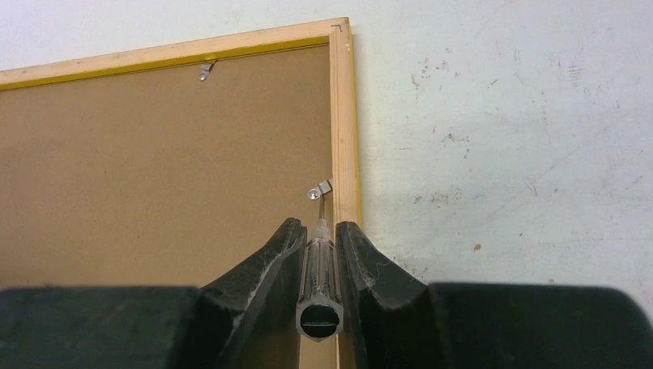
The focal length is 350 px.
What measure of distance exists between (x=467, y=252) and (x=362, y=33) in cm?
17.9

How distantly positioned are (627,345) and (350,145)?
0.203 m

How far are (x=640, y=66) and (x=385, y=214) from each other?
190 millimetres

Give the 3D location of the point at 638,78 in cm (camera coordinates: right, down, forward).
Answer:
(19.8, -6.8, 22.0)

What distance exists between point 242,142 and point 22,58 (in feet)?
0.869

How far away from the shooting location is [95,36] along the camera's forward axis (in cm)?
32.8

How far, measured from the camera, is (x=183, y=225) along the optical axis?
0.241m

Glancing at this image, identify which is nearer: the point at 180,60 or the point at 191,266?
the point at 191,266

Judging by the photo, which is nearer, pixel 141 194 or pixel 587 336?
pixel 587 336

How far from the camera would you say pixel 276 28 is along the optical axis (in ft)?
0.909

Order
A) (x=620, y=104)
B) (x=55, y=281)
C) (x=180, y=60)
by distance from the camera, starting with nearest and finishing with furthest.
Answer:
1. (x=620, y=104)
2. (x=55, y=281)
3. (x=180, y=60)

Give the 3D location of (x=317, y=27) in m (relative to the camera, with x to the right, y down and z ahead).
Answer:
(-0.006, -0.119, 0.265)

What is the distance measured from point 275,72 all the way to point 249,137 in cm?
5.7

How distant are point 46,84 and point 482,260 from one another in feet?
1.246

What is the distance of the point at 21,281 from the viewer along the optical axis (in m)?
0.252

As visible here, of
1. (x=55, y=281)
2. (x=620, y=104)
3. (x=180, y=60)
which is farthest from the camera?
(x=180, y=60)

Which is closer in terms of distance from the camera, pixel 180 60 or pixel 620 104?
pixel 620 104

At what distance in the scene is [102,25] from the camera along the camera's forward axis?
0.331 metres

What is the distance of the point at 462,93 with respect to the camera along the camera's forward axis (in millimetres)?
240

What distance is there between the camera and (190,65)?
28.6cm

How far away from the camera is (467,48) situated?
250 mm

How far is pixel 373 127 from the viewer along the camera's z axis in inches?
9.64

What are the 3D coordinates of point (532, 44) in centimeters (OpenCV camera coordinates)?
(14.3, -9.7, 24.1)
